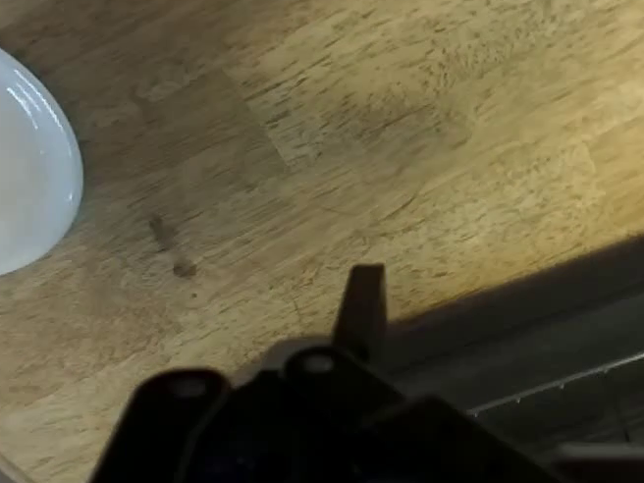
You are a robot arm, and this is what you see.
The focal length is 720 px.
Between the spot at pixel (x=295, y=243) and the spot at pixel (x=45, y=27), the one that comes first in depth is the spot at pixel (x=45, y=27).
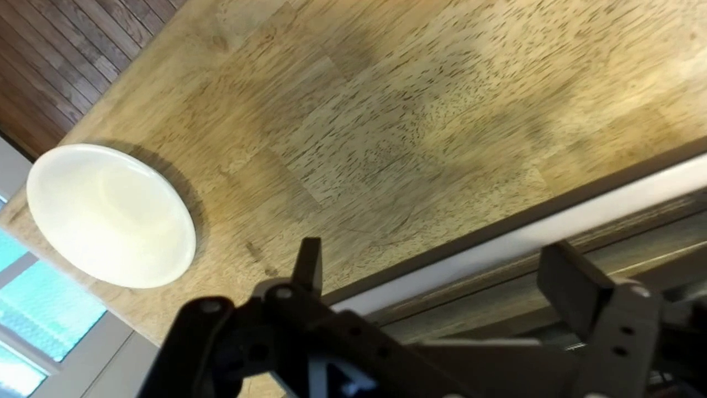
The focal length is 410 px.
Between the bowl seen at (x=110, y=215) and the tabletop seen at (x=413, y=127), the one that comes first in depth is the tabletop.
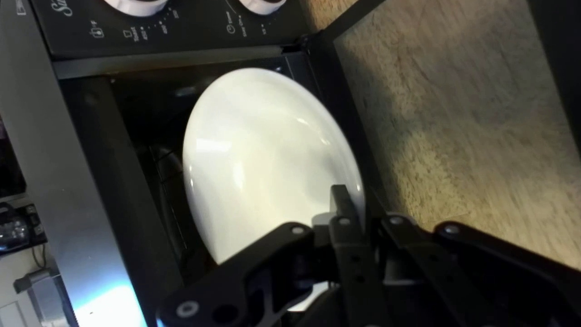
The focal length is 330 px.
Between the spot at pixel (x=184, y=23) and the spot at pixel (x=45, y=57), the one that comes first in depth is the spot at pixel (x=45, y=57).
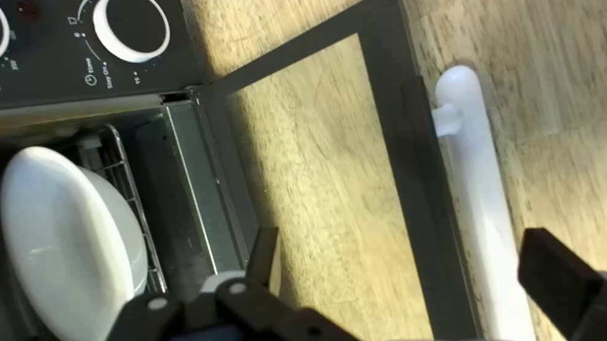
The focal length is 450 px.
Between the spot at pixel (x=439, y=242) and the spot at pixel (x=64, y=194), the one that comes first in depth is the spot at pixel (x=439, y=242).
